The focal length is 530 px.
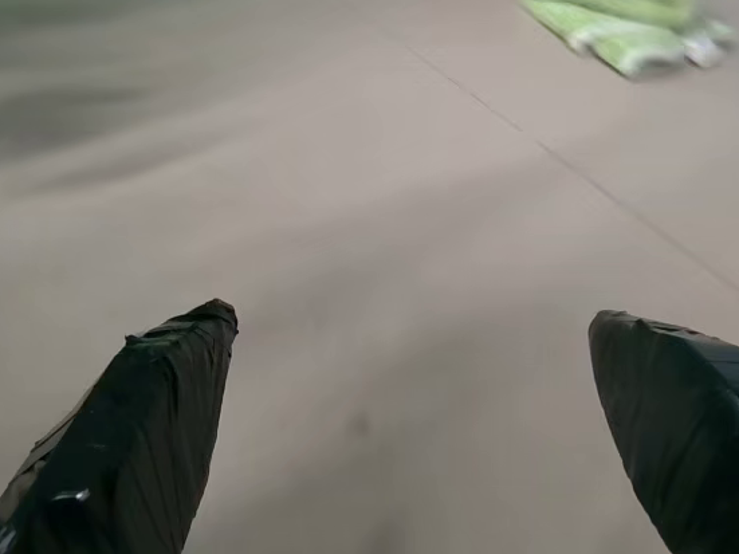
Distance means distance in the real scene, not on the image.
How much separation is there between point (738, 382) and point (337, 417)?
0.135 meters

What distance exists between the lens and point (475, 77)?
1.306ft

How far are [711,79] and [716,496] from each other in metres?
0.462

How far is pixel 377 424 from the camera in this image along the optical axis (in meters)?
0.183

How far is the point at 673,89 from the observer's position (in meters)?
0.410

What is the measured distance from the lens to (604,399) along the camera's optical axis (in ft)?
0.320

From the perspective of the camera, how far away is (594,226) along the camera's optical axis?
0.946 ft

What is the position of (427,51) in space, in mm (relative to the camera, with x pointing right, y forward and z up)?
(45, 418, 177)

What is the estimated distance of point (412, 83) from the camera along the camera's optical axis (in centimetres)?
38.2

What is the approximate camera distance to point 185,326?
0.282 feet

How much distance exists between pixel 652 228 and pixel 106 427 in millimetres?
299

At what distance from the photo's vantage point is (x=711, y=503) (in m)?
0.067

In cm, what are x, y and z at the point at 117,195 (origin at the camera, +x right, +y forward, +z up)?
(-13.1, 27.2, 4.3)

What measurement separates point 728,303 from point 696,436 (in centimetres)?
22.9

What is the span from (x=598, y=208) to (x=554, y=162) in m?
0.045

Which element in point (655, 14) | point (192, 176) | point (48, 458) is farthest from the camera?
point (655, 14)

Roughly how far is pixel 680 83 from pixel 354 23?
0.263 metres

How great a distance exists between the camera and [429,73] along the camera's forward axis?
39.6 cm

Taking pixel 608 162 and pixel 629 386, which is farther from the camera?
pixel 608 162

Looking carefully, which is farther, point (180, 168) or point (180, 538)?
point (180, 168)

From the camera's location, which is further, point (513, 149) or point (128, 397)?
point (513, 149)

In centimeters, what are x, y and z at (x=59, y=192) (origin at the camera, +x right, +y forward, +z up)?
(-16.1, 27.0, 4.4)

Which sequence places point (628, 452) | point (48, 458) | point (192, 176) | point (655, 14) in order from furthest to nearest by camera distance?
point (655, 14)
point (192, 176)
point (628, 452)
point (48, 458)
